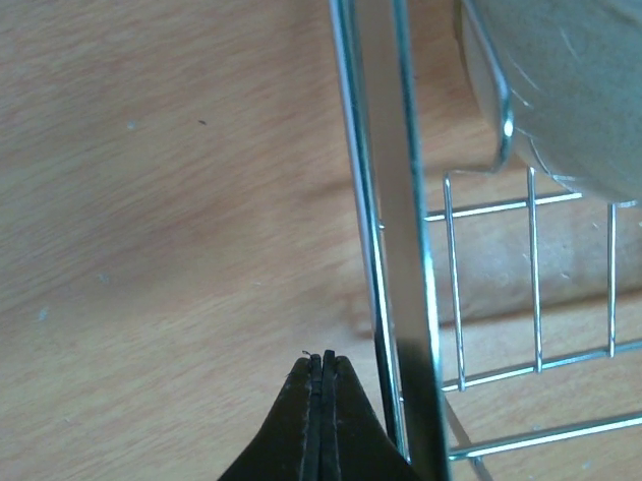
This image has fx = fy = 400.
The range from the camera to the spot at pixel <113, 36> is fourteen centimetres.
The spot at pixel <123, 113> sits fourteen centimetres from the camera.
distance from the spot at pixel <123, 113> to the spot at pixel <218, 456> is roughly fourteen centimetres
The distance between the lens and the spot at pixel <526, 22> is fifteen centimetres.
